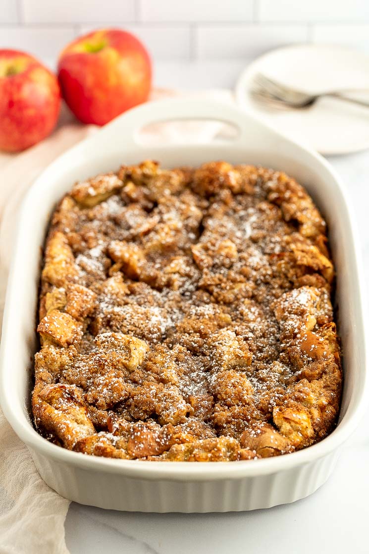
- Out of the baking dish handle at (178, 113) and the surface at (227, 382), which is closer in? Format: JSON
- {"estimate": "surface at (227, 382)"}
- From where this photo was taken, how far away is the red apple at (104, 74) in cm? Format: JSON
- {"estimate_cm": 79.9}
- For this image, determine the depth of the surface at (355, 180). (in cm) Format: JSON
- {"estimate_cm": 79.0}
- is the surface at (220, 322) further away than 30 cm from cam
Format: JSON
- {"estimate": true}
- Quick one: depth of the surface at (328, 255) in cm? Format: JSON
- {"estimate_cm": 67.0}
- Calculate the distance from the red apple at (104, 74) to the baking dish handle at (178, 113). (in cm) Format: JSON
- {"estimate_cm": 9.7}
- Tell me the distance between the surface at (227, 382) and the surface at (355, 180). (in cm) Format: JSON
- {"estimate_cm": 26.8}
- dist the surface at (220, 322) to the surface at (328, 255) in cm? Format: JSON
- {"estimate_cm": 9.6}
